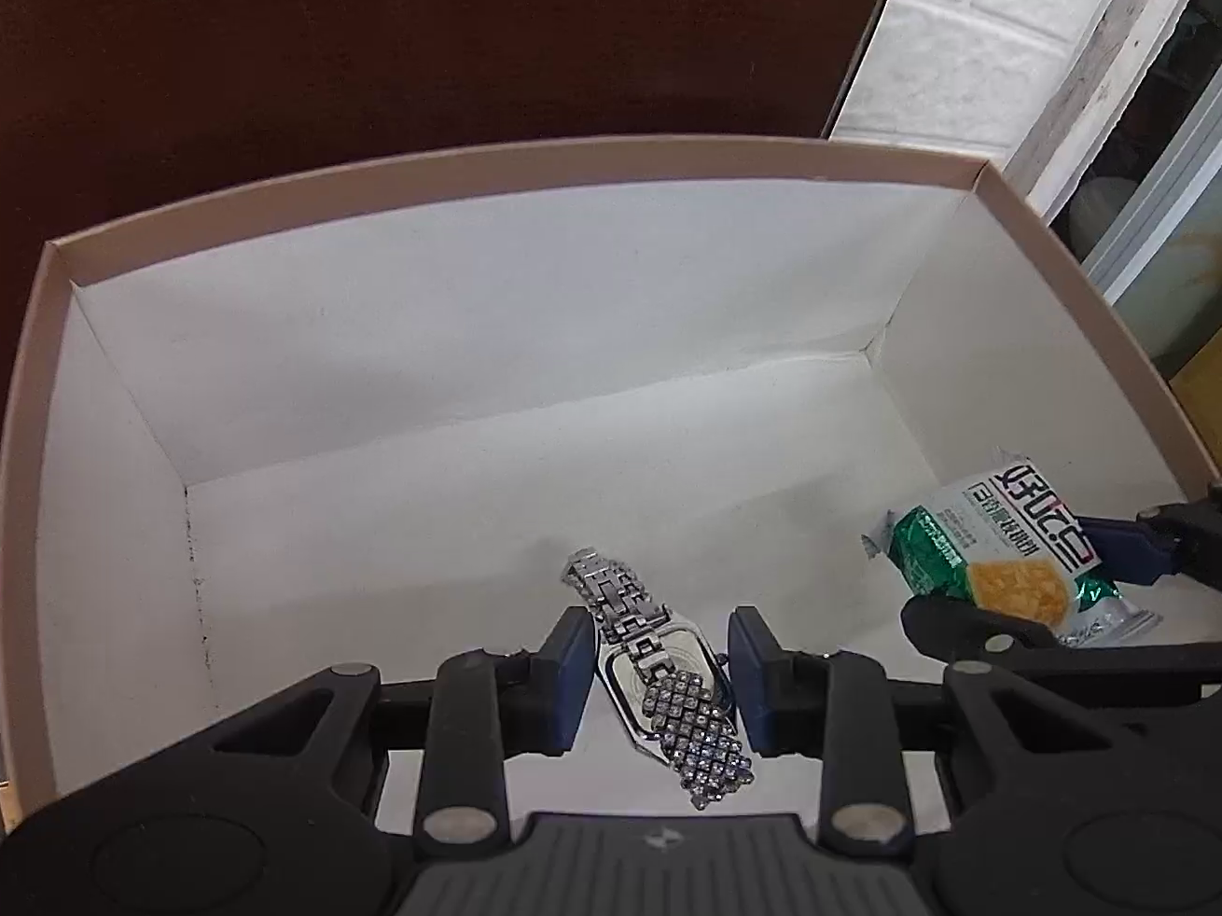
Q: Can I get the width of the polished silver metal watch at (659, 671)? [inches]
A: Roughly 0.9 in.
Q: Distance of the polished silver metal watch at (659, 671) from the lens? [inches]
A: That's 5.6 in.
